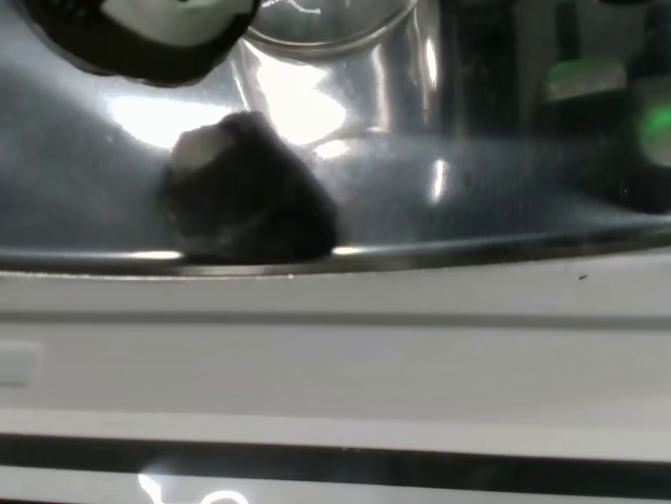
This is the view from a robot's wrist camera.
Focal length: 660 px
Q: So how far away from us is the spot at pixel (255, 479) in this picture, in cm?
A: 11.8 cm
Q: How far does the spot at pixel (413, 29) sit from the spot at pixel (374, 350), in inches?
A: 2.6 in
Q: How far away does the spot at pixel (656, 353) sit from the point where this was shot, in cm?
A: 11.4 cm
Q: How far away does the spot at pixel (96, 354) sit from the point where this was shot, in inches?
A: 5.0 in
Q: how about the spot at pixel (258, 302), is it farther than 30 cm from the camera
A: no
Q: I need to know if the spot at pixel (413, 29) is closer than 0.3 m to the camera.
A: yes
